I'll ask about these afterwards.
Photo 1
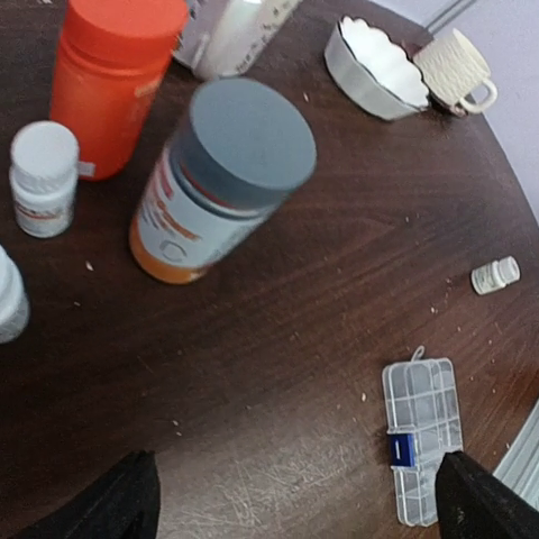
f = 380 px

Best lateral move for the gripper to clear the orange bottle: right.
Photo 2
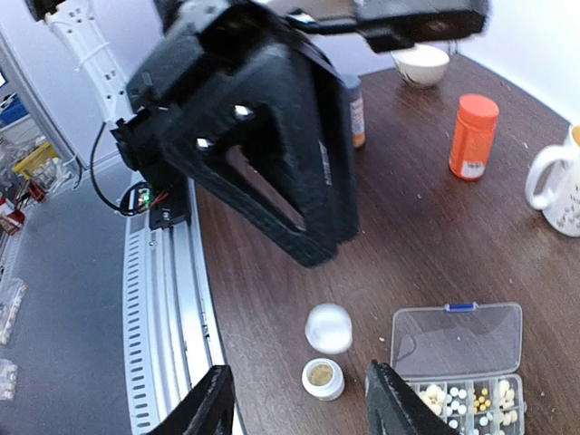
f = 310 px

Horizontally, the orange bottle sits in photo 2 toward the right.
